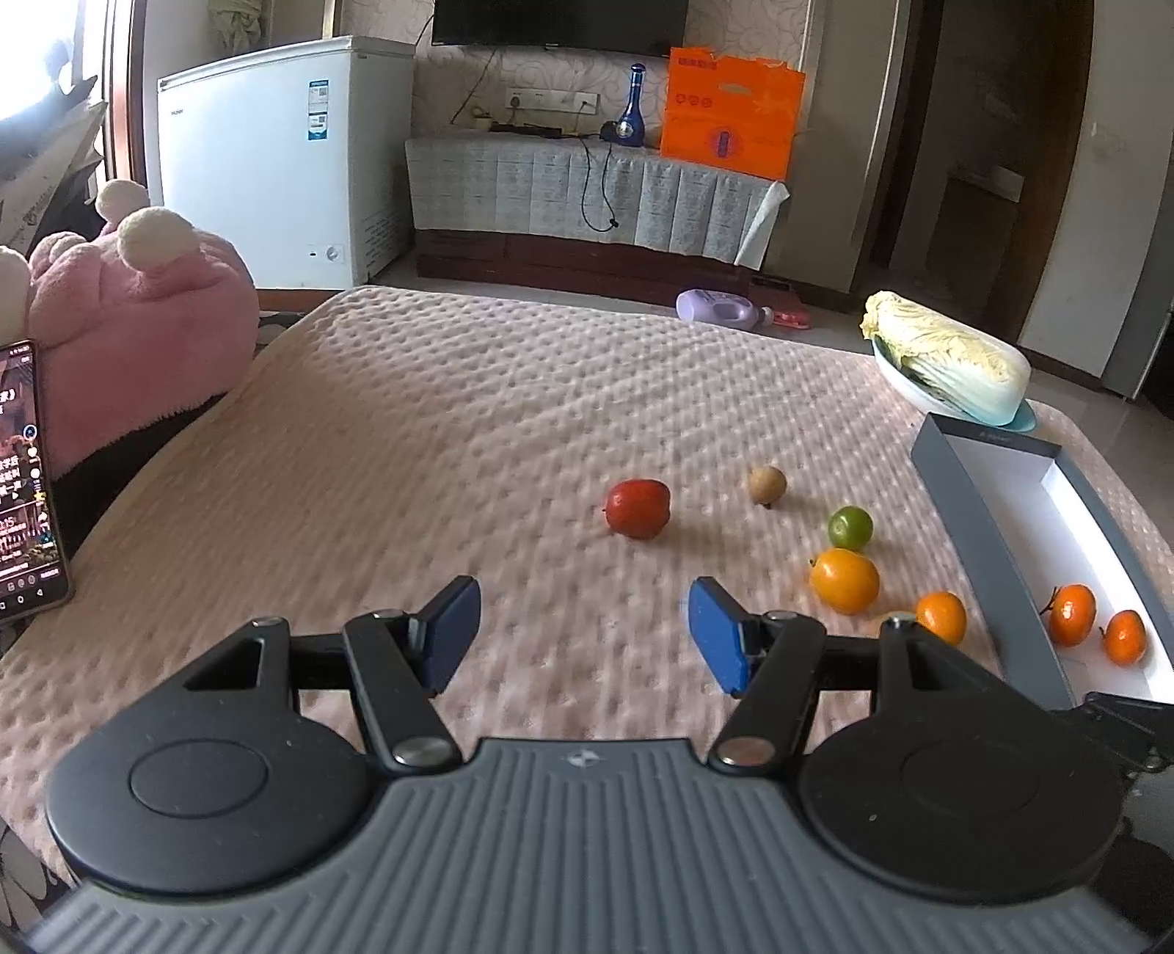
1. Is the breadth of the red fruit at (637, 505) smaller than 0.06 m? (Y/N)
Y
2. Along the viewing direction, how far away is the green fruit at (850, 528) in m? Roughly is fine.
It's 0.29 m away.
